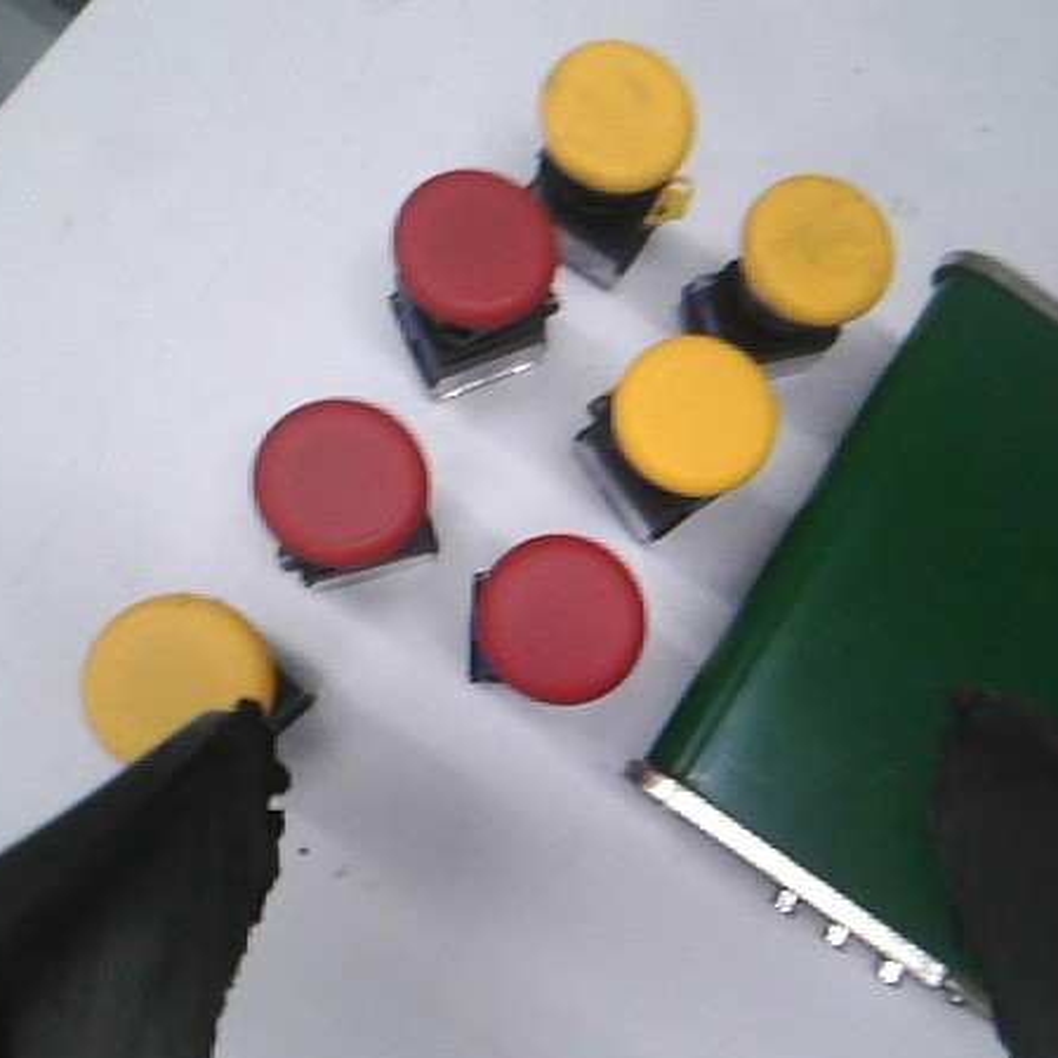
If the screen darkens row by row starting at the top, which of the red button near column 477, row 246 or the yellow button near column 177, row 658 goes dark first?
The red button
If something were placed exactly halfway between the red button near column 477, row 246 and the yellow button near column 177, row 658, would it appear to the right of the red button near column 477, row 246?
No
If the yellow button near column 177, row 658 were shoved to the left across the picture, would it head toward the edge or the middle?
The edge
